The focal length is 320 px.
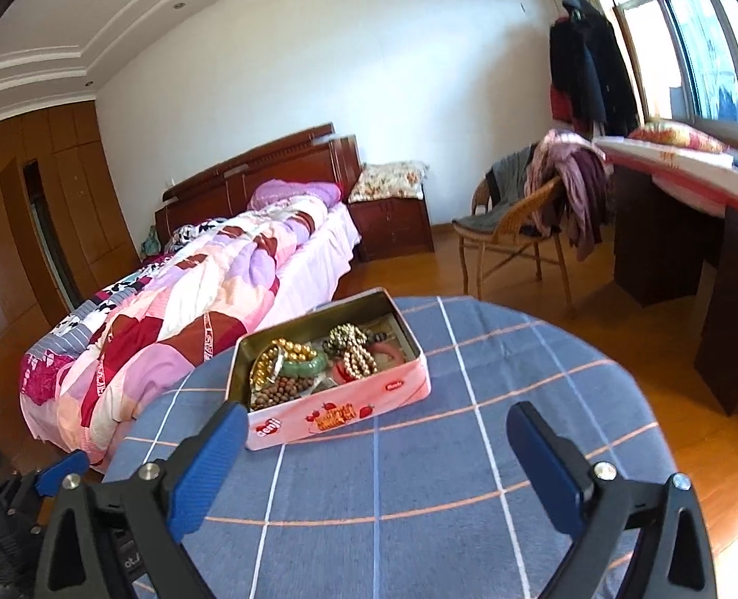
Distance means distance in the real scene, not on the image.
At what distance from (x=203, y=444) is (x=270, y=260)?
105.7cm

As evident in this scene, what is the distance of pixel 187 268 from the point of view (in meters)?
1.17

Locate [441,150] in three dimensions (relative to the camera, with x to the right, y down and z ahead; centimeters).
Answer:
(54.3, -113.6, 220.0)

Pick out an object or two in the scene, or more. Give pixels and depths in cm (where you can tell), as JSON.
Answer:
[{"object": "window", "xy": [717, 62]}, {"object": "wicker chair", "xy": [513, 233], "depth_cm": 106.4}, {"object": "floor", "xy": [643, 333], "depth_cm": 97.7}]

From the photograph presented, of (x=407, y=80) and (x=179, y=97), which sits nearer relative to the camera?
(x=407, y=80)

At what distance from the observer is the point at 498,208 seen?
1340 millimetres

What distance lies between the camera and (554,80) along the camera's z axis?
4.834 feet

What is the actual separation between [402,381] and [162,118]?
3.41 metres

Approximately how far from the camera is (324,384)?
1.105ft

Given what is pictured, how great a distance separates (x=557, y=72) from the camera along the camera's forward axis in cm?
141.1

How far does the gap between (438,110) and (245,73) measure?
1624 mm

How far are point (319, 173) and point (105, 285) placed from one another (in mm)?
2512

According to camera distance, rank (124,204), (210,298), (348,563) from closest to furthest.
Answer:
(348,563) < (210,298) < (124,204)

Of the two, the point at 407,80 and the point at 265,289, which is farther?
the point at 407,80

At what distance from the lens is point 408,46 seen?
183.4 cm

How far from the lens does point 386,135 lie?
7.224ft

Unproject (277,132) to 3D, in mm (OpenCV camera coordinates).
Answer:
(-741, -1367, 2277)

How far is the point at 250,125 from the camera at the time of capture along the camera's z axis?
226.4 centimetres
